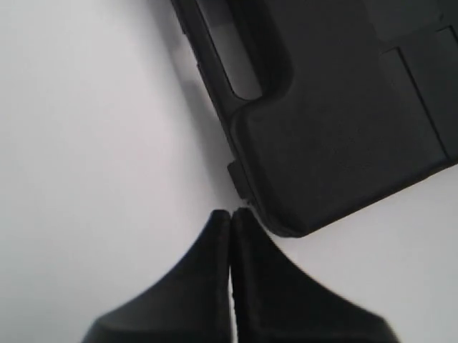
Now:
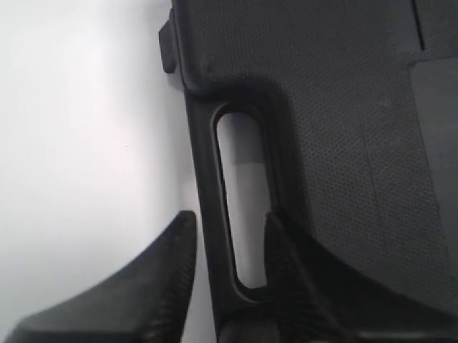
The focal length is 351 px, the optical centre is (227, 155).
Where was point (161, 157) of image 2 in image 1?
[148, 34]
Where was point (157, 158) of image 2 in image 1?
[145, 36]
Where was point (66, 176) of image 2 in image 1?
[75, 65]
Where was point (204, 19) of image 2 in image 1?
out of view
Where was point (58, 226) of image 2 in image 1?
[80, 105]
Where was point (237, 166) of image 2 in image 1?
[214, 28]
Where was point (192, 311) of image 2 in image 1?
[204, 144]
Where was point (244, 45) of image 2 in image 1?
out of view
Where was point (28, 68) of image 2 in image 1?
out of view
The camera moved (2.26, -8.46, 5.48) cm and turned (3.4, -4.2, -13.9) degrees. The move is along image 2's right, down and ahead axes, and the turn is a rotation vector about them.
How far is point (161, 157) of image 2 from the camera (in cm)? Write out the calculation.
Match in image 1: (148, 34)
Lens distortion: small
With the camera's turn undone = (148, 34) rotated by (-3.4, 4.2, 13.9) degrees = (203, 46)
Parallax in y = 46 - 157 = -111 px
Pixels from centre = 46 - 155 = -109 px
Depth = (focal length * move down - pixels from centre * move ahead) / parallax = (351 * (-8.46) - (-109) * 5.48) / (-111) = (-2969.46 - (-597.32)) / (-111) = -2372.14 / (-111) = 21.4 cm
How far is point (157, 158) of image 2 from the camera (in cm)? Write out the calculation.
Match in image 1: (145, 36)
Lens distortion: small
With the camera's turn undone = (145, 36) rotated by (-3.4, 4.2, 13.9) degrees = (200, 47)
Parallax in y = 47 - 158 = -111 px
Pixels from centre = 47 - 155 = -108 px
Depth = (focal length * move down - pixels from centre * move ahead) / parallax = (351 * (-8.46) - (-108) * 5.48) / (-111) = (-2969.46 - (-591.84)) / (-111) = -2377.62 / (-111) = 21.4 cm
